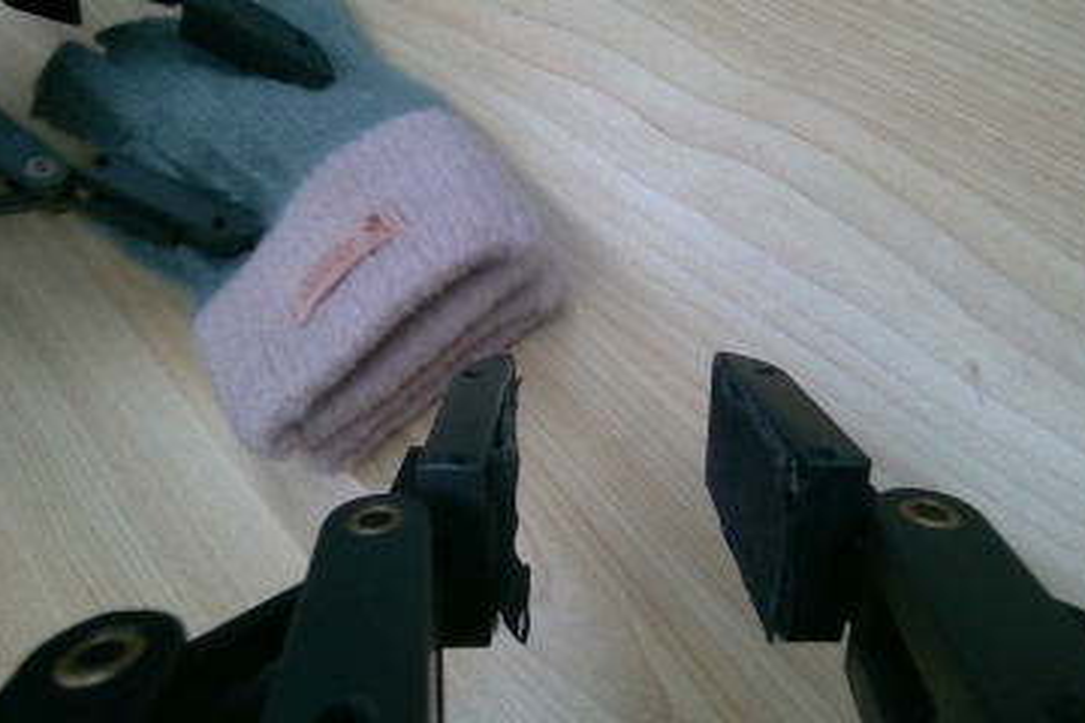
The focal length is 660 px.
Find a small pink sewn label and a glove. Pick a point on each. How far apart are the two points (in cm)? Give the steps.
Small pink sewn label: at (381, 230), depth ≈ 14.8 cm
Glove: at (393, 278), depth ≈ 14.4 cm
Offset across the image ≈ 1.2 cm
Depth offset = 14.8 − 14.4 = 0.4 cm
Total distance = √(offset across the image² + depth offset²) = √(1.2² + 0.4²) = 1.3 cm
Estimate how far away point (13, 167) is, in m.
0.154
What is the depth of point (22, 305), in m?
0.206
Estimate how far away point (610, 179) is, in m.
0.180
